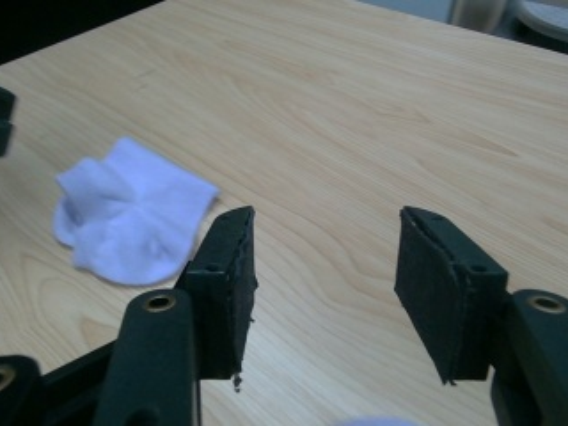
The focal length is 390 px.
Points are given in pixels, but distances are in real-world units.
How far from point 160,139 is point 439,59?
284 mm

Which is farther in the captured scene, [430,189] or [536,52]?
[536,52]

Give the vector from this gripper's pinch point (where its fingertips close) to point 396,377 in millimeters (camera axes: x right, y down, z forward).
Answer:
(43, 73, 72)

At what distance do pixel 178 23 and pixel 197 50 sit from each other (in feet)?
0.276

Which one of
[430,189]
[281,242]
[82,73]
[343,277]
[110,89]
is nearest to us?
[343,277]

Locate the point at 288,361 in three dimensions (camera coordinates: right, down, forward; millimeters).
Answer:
(2, 74, 193)

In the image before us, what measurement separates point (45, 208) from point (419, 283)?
0.899 ft

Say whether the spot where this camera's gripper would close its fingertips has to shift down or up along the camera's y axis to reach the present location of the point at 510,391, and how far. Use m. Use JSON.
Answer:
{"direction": "down", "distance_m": 0.025}

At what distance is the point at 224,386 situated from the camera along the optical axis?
186 mm

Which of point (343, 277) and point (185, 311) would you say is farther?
point (343, 277)

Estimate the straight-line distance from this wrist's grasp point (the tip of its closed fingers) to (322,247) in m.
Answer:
0.128

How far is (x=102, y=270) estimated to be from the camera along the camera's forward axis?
0.747 ft

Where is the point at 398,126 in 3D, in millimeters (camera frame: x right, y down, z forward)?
(95, -71, 315)

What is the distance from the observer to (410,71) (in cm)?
37.3

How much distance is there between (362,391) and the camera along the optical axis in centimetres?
18.1

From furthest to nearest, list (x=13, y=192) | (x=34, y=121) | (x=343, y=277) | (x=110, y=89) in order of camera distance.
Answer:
(x=110, y=89) → (x=34, y=121) → (x=13, y=192) → (x=343, y=277)

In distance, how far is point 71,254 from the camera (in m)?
0.246

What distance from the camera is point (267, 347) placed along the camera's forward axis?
198mm

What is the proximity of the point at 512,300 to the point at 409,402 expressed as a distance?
0.432 ft

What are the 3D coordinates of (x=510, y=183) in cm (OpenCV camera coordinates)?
(15.9, -2.1, 26.5)

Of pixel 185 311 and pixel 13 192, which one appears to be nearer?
pixel 185 311

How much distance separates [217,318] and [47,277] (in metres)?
0.208

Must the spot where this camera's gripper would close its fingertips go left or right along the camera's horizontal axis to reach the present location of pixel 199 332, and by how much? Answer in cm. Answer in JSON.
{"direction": "left", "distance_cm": 2.8}

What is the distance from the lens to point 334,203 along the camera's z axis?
0.861 feet

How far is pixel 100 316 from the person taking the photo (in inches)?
8.48

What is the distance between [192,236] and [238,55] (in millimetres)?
250

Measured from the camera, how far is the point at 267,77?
1.247 ft
